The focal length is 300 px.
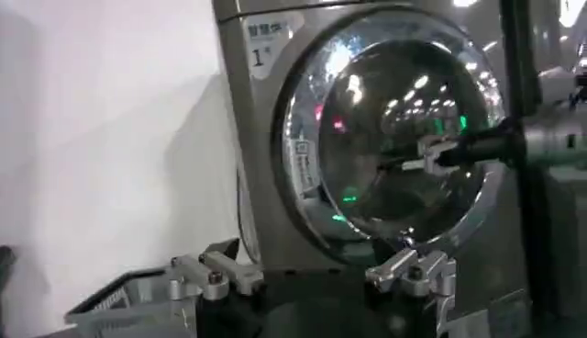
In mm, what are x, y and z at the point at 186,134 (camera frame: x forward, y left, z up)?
(1318, 469, 167)

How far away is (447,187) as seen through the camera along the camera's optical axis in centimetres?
72.2

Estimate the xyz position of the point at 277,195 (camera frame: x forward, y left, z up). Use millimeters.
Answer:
(633, 35, -46)

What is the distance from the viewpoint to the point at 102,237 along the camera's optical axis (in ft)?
4.040

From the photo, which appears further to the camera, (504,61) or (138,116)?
(138,116)

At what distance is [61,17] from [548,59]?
165.5 centimetres

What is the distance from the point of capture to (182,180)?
131.1 centimetres

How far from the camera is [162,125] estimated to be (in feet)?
4.244

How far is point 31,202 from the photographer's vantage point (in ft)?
3.833

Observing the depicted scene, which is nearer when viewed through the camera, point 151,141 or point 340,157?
point 340,157

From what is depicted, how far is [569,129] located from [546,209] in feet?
1.707

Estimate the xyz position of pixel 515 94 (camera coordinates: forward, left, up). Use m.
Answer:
(0.775, -0.569, 0.203)

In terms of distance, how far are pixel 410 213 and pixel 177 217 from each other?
980 mm

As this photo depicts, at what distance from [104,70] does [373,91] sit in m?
1.133

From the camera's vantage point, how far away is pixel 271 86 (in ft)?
2.049

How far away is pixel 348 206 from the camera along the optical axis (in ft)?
2.209

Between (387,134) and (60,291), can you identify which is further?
(60,291)

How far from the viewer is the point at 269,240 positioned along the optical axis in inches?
24.84

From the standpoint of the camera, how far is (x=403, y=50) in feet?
2.226

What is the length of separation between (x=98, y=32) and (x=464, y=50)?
4.415ft

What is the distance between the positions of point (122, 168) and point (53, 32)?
0.592 meters
